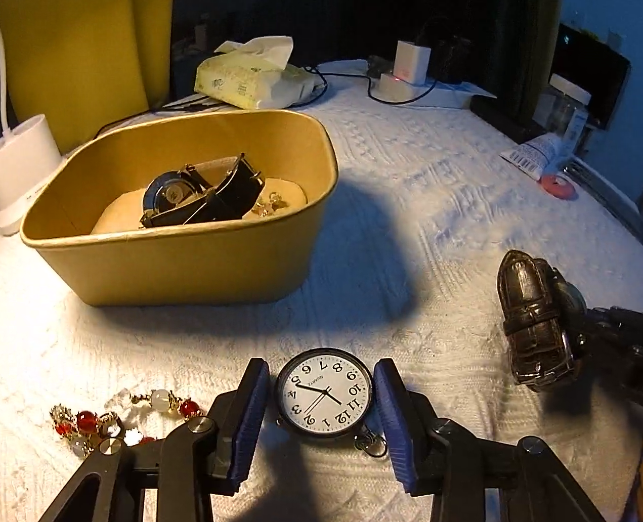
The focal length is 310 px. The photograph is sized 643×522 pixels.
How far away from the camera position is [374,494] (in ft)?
0.30

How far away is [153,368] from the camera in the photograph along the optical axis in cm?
12.0

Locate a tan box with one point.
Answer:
(183, 217)

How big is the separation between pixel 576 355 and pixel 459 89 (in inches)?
16.45

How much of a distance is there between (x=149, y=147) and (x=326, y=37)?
0.48m

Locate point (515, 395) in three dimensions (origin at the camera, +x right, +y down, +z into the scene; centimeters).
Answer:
(9.4, 6.3, 11.9)

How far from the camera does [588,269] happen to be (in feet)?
0.60

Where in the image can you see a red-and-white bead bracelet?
(123, 422)

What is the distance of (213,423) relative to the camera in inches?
2.88

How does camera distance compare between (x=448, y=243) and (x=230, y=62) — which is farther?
(x=230, y=62)

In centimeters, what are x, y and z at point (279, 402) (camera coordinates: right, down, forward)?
(-1.6, 5.4, 10.9)

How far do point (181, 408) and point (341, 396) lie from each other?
6.3cm

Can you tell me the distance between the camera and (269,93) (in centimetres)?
28.3

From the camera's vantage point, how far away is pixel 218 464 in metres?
0.06

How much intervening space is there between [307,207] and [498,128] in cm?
37.6

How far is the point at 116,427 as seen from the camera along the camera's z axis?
95 millimetres

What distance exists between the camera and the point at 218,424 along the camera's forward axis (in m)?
0.08

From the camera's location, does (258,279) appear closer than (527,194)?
Yes

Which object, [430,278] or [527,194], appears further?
[527,194]

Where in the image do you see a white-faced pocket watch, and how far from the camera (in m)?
(324, 393), 0.111 m
